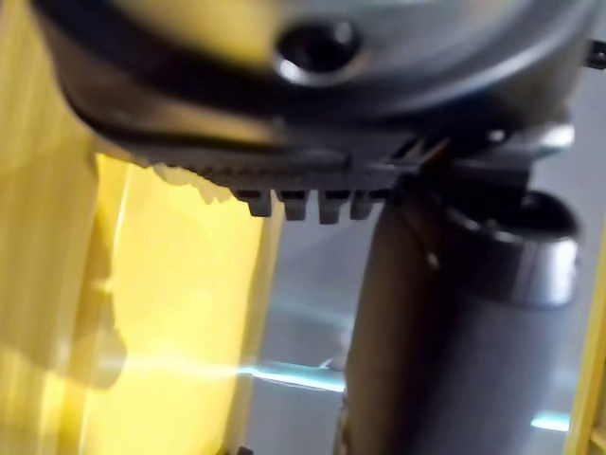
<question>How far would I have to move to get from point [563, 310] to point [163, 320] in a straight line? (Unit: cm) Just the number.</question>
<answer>16.3</answer>
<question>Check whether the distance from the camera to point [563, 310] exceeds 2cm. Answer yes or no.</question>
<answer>yes</answer>
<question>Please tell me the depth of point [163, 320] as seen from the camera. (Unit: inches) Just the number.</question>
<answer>5.9</answer>
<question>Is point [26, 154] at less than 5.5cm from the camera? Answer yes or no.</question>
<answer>no</answer>
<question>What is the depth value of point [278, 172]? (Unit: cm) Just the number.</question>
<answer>6.4</answer>
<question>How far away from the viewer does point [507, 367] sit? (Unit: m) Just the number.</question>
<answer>0.047</answer>
